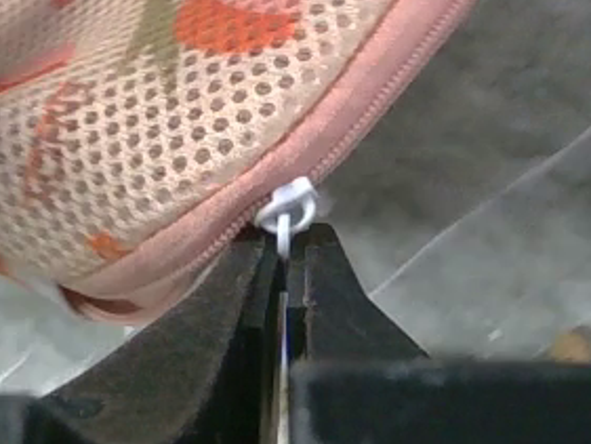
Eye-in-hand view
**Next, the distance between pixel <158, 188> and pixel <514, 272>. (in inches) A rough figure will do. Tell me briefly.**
The segment joining pixel <158, 188> and pixel <514, 272> has a length of 4 inches.

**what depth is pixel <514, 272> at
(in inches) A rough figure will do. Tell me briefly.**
Relative to the camera, pixel <514, 272> sits at a depth of 8 inches.

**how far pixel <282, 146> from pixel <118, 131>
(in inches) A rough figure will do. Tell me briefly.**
The direct distance between pixel <282, 146> and pixel <118, 131> works out to 1 inch.

